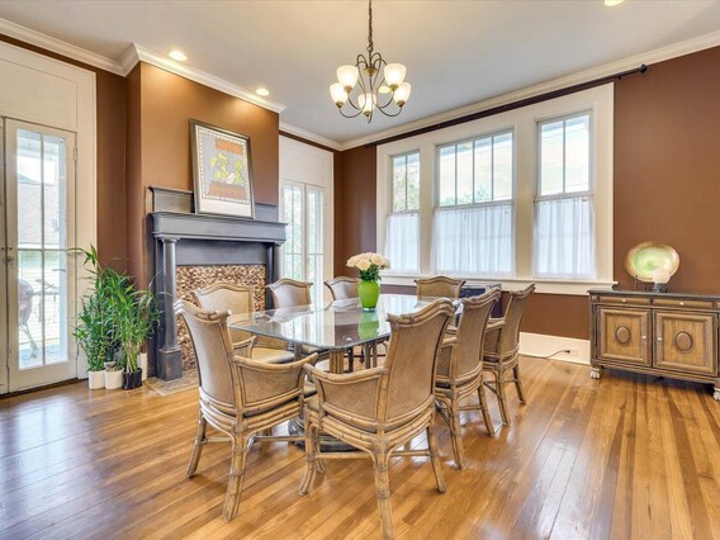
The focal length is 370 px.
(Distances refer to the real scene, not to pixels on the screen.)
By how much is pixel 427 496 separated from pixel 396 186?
4596mm

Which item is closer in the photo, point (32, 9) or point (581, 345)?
point (32, 9)

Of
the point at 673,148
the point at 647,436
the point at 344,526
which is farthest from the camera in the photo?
the point at 673,148

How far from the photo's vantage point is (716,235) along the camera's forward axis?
3.31m

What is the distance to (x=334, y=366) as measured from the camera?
2269mm

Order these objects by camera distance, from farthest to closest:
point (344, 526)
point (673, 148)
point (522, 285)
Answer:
point (522, 285) > point (673, 148) > point (344, 526)

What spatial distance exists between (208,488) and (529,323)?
12.4 ft

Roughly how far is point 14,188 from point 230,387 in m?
3.07

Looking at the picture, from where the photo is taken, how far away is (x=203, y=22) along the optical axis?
10.00ft

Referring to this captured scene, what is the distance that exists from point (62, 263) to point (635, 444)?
15.7 feet

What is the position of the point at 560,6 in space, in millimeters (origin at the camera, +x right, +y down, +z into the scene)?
(1557, -2036, 2846)

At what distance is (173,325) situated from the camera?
3.58 m

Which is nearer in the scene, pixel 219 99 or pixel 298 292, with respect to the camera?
pixel 298 292

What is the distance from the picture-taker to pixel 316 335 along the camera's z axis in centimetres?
195

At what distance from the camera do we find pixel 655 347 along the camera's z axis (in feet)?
10.6

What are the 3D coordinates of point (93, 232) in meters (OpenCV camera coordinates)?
(-2.62, -0.36, 3.59)

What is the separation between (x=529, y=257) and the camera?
436cm

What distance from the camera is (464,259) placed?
491 centimetres

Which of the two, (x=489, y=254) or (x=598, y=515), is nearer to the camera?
(x=598, y=515)

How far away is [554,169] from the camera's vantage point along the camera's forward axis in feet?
13.9

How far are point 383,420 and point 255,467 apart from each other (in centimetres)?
99

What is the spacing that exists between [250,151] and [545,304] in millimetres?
3904

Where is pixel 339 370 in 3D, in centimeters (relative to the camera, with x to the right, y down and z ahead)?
(-13, 62, 225)
